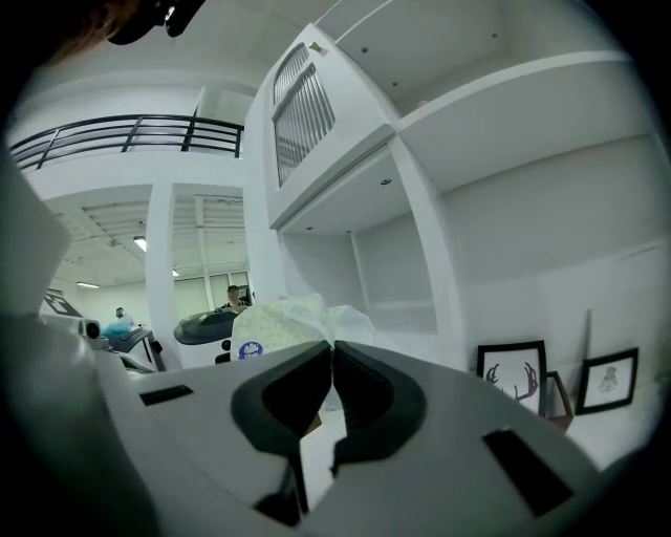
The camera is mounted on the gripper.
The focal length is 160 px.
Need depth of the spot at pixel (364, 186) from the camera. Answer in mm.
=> 204 mm.
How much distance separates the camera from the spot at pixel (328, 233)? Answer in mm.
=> 390 mm.
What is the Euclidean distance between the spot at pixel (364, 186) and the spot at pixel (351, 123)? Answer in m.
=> 0.083 m.
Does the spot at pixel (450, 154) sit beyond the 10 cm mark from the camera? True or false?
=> True.
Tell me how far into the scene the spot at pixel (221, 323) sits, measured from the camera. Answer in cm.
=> 65.7 cm.
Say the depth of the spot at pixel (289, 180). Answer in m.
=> 0.256 m.
